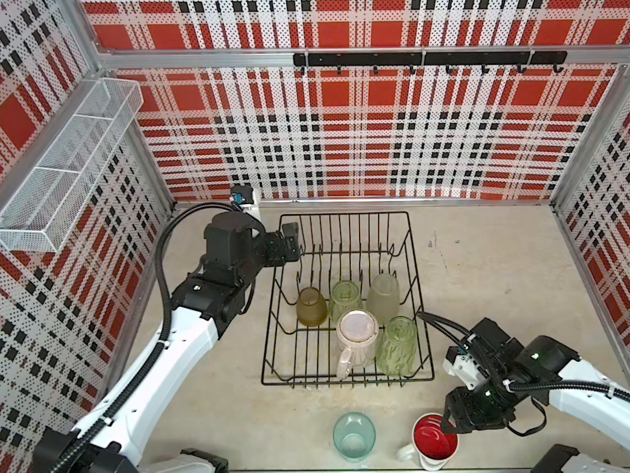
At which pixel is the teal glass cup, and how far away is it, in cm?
(354, 434), 81.6 cm
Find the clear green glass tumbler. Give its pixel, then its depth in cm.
(398, 343), 78.6 cm
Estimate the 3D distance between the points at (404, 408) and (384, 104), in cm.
71.8
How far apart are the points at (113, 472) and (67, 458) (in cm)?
4.6
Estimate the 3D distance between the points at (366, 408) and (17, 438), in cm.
62.5
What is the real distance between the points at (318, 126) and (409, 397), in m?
0.705
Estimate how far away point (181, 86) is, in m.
0.989
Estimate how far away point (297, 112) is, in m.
1.054
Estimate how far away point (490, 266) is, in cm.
109.6
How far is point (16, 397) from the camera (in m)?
0.704
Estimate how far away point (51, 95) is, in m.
0.796
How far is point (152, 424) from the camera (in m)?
0.453
